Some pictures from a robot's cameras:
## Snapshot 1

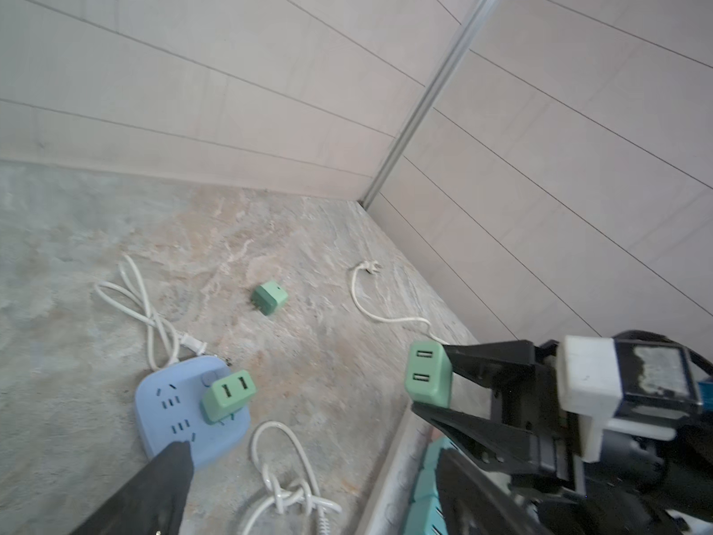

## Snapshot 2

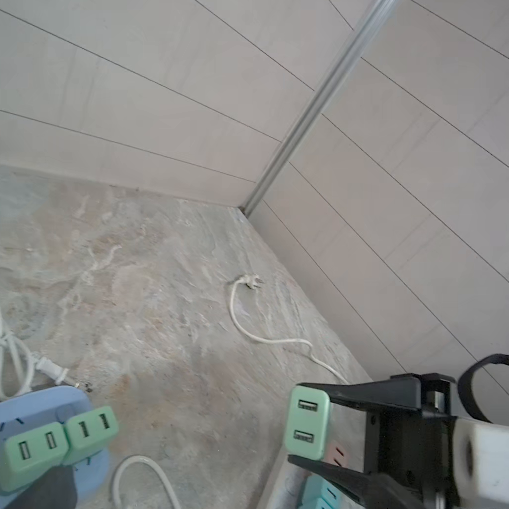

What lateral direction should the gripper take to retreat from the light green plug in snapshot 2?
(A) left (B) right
B
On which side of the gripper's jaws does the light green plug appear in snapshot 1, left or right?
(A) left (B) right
A
